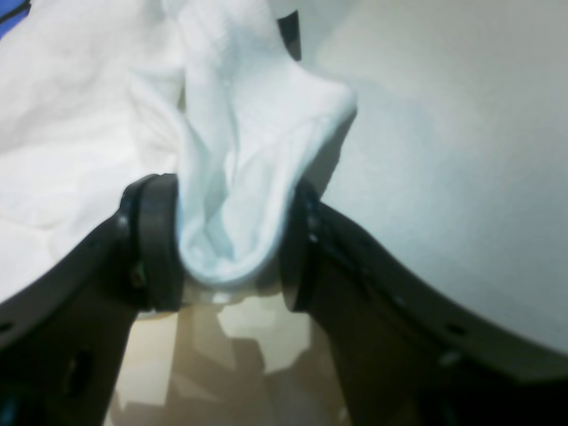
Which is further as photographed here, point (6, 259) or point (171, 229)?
point (6, 259)

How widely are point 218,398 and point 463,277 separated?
0.355 feet

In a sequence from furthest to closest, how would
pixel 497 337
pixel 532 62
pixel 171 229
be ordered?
pixel 532 62
pixel 171 229
pixel 497 337

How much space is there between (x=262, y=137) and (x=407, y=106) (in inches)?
2.22

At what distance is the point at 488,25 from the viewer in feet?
0.398

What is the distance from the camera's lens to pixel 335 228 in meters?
0.085

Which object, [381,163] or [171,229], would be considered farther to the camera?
[381,163]

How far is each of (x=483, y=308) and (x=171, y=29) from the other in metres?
0.149

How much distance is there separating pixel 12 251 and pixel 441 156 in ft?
0.618

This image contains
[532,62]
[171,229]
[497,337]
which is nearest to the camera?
[497,337]

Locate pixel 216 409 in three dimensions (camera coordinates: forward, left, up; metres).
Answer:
(0.137, 0.029, -0.085)

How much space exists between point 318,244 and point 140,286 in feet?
0.165

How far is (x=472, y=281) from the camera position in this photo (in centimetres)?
11.9

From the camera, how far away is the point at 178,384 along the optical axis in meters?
0.141

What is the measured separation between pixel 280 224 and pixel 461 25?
0.325 feet

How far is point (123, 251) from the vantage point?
80 millimetres

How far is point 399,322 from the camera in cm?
5.9

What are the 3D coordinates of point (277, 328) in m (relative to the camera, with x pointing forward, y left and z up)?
(0.133, 0.003, -0.047)

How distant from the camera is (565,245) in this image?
0.371 feet

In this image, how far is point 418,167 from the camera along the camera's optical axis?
125 millimetres

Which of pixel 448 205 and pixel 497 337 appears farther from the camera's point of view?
pixel 448 205

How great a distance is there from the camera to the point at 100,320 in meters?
0.069

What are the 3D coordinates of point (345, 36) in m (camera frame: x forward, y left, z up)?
(0.133, -0.024, 0.070)
